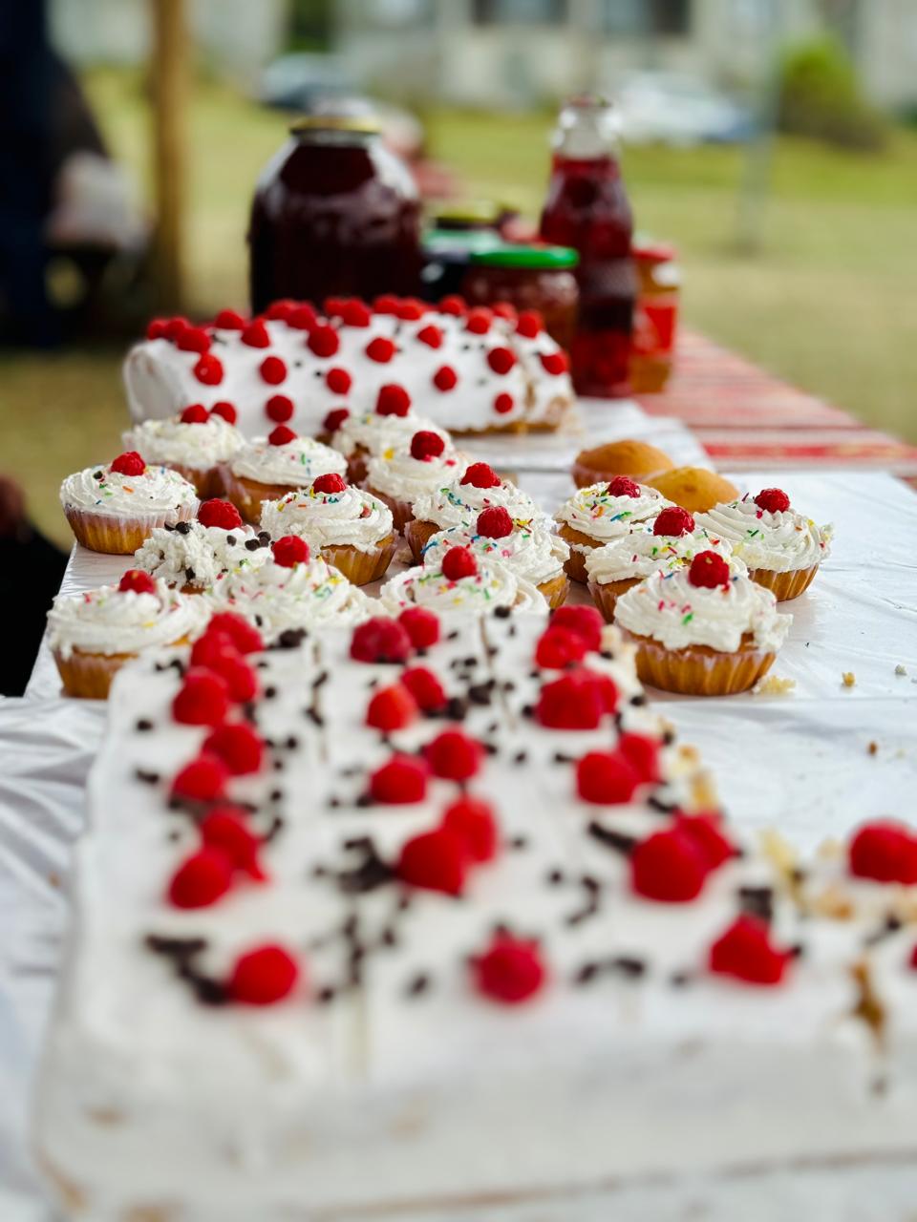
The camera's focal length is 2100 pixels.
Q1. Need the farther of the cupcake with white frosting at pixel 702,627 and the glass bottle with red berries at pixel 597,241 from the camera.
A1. glass bottle with red berries

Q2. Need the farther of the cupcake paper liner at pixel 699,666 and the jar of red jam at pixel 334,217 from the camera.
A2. jar of red jam

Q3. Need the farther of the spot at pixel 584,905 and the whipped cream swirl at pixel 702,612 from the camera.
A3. whipped cream swirl at pixel 702,612

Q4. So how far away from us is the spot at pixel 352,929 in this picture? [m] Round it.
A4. 0.77

